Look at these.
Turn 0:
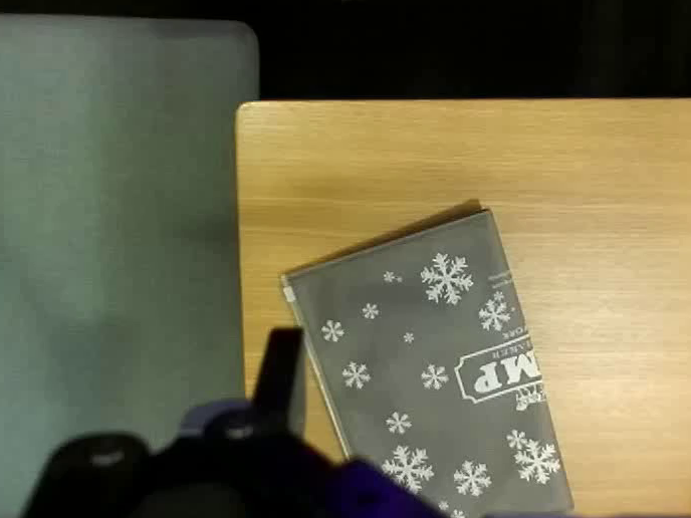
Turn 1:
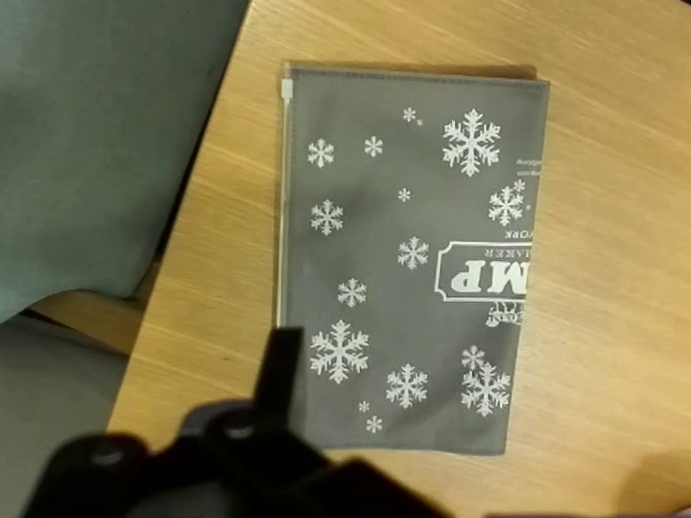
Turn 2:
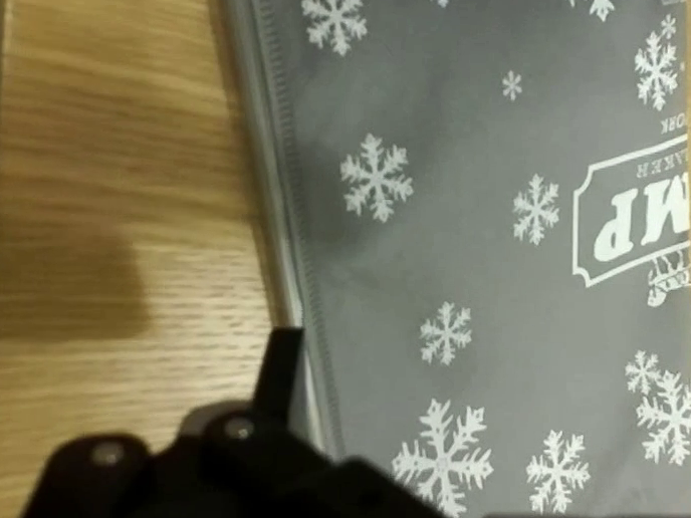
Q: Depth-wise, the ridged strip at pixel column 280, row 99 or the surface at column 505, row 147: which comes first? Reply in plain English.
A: When the ridged strip at pixel column 280, row 99 and the surface at column 505, row 147 are compared by distance to the camera, the closer is the ridged strip at pixel column 280, row 99.
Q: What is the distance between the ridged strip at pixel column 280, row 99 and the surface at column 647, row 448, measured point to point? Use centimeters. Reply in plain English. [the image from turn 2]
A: Measured point to point, the ridged strip at pixel column 280, row 99 and the surface at column 647, row 448 are 21.5cm apart.
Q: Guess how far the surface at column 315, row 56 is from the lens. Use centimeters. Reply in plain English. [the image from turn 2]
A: The estimated depth of the surface at column 315, row 56 from the camera is 19.0cm.
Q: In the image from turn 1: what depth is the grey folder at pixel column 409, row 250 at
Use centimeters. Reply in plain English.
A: Relative to the camera, the grey folder at pixel column 409, row 250 sits at a depth of 51.0cm.
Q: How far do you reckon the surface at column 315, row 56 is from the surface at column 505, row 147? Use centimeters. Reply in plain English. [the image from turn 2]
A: The real-world distance between the surface at column 315, row 56 and the surface at column 505, row 147 is approximately 7.2cm.
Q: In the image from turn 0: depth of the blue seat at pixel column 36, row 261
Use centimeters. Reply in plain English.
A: The blue seat at pixel column 36, row 261 lies at roughly 85.9cm from the camera.
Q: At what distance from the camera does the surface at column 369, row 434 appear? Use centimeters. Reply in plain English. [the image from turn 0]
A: The distance from the camera to the surface at column 369, row 434 comes out to 62.5cm.
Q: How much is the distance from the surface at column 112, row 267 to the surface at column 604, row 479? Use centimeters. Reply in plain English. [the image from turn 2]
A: The real-world distance between the surface at column 112, row 267 and the surface at column 604, row 479 is approximately 21.3cm.
